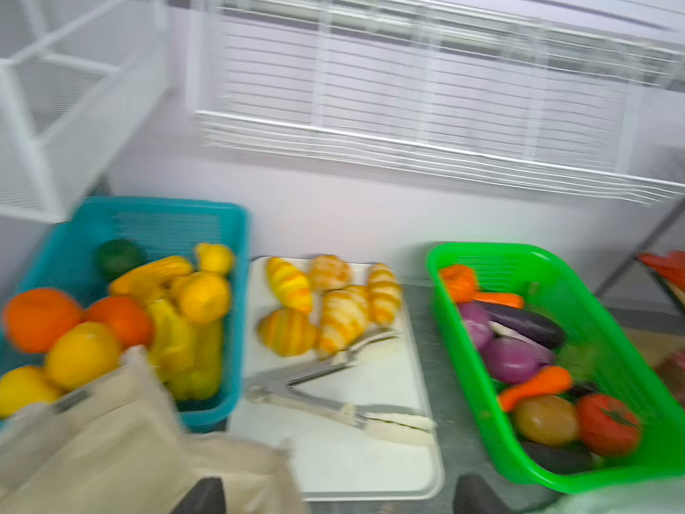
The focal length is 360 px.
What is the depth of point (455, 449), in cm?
48.7
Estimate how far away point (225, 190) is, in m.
0.58
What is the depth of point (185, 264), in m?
0.56
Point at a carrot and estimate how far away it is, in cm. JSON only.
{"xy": [552, 379], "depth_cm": 51.8}
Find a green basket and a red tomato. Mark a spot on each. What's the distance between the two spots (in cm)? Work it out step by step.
Green basket: at (509, 265), depth ≈ 65.4 cm
Red tomato: at (610, 424), depth ≈ 47.1 cm
Gap in the image plane ≈ 21.0 cm
Depth gap = 65.4 - 47.1 = 18.3 cm
Total distance = √(gap in the image plane² + depth gap²) = √(21.0² + 18.3²) = 27.9 cm
